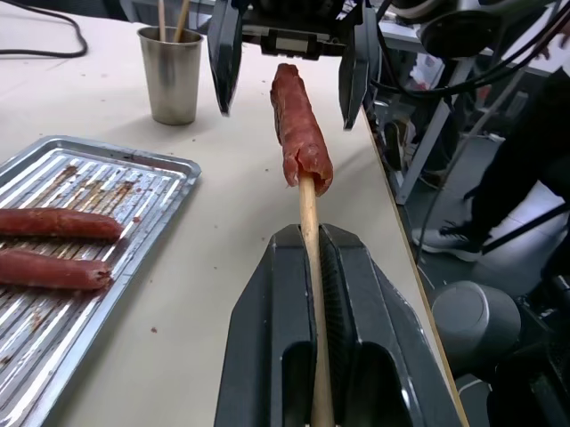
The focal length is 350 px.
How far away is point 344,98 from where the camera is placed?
0.195 metres

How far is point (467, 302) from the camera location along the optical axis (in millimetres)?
379

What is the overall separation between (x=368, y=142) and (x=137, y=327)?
1.026 feet

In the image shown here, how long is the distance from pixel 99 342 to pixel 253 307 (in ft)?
0.484

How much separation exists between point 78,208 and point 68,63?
1.137 feet

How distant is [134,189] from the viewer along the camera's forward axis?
27.7 centimetres

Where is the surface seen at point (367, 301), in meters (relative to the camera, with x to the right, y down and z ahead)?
(0.016, 0.016, 0.066)

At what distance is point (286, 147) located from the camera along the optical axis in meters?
0.127

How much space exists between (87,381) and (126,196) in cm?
14.6

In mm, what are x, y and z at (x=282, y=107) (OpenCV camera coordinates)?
(0, -47, 149)

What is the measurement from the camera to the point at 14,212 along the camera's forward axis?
0.220 meters

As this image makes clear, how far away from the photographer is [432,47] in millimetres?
304

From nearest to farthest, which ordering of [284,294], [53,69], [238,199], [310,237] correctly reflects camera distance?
1. [284,294]
2. [310,237]
3. [238,199]
4. [53,69]

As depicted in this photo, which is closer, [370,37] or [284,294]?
[284,294]

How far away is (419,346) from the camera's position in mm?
61

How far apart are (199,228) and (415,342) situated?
20.9cm

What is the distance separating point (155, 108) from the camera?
37.6cm

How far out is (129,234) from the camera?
0.238 metres

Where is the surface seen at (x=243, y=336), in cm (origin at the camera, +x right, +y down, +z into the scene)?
(-0.7, 2.1, 6.2)

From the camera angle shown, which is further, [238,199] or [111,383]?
[238,199]

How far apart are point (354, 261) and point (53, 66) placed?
0.556 metres

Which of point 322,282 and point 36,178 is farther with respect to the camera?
point 36,178

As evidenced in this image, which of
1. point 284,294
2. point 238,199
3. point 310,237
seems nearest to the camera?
point 284,294
